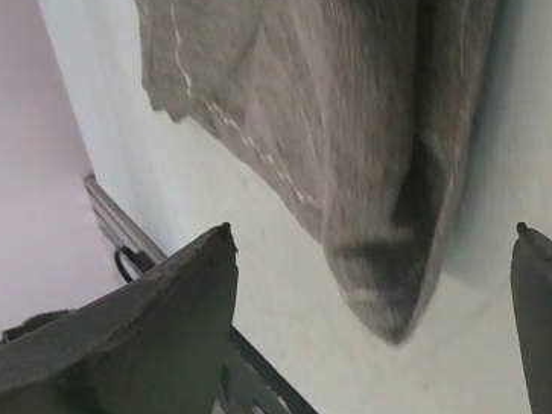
If you measured from the camera, would the point at (47, 72) or the point at (101, 6) be closer? -> the point at (101, 6)
What's the camera depth reading for the point at (339, 73)? -> 6.6 inches
Tell me the distance between the point at (47, 72) and the point at (519, 102). -> 29.4 inches
How far apart, point to point, are the point at (101, 6) and the point at (348, 407)? -> 13.0 inches
I want to know how far the point at (531, 261) is from the camera. -> 4.8 inches
Farther one, the point at (348, 407) or the point at (519, 102)? -> the point at (348, 407)
